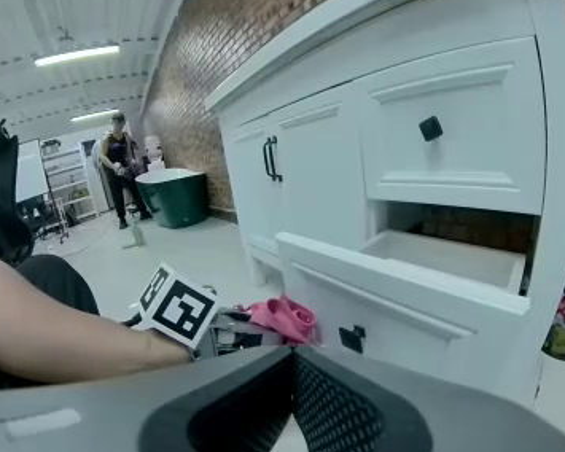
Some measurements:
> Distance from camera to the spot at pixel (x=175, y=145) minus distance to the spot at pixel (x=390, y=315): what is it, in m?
Roughly 3.3 m farther from the camera.
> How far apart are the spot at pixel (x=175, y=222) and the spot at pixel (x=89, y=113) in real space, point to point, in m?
It comes to 4.7 m.
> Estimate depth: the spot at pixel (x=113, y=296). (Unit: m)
That's 1.4 m.
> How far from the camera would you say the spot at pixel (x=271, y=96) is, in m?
The depth is 0.6 m.
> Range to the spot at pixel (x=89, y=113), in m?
4.6 m or so.
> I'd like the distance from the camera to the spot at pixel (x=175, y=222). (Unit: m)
That's 2.6 m.
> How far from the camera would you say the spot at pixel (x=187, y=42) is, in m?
Its depth is about 2.2 m.
